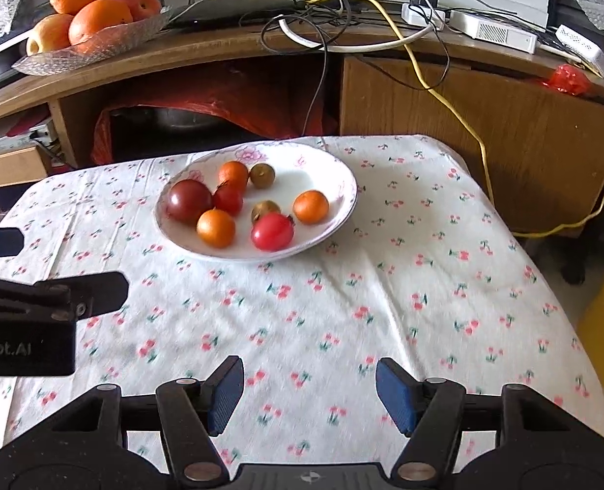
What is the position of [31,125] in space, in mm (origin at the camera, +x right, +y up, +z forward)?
(-428, 200, 439)

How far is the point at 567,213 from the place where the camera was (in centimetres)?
46.9

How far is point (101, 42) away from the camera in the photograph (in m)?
0.33

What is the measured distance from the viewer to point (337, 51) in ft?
1.17

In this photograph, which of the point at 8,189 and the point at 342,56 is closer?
the point at 342,56

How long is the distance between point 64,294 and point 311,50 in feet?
1.10

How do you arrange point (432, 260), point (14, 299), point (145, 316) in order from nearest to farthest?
1. point (14, 299)
2. point (145, 316)
3. point (432, 260)

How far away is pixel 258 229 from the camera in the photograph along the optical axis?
11.31 inches

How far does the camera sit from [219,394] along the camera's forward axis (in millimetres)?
94

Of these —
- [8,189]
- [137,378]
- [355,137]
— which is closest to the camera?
[137,378]

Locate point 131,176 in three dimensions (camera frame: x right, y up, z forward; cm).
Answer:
(-20.4, 8.6, 39.9)

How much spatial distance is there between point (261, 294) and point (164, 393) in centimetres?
19.4

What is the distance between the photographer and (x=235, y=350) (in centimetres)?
24.0

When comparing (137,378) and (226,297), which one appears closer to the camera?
(137,378)

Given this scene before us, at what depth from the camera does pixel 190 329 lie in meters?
0.25

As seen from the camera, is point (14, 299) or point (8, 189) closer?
point (14, 299)

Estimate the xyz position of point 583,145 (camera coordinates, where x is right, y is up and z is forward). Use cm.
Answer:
(40.0, 15.5, 39.7)

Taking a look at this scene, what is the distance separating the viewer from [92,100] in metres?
0.47

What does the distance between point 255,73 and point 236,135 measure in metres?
0.10

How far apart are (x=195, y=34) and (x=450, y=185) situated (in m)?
0.38

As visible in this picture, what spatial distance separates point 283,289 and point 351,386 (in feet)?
0.31

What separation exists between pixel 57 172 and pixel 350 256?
0.45 m

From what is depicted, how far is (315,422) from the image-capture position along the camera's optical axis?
19.9 centimetres
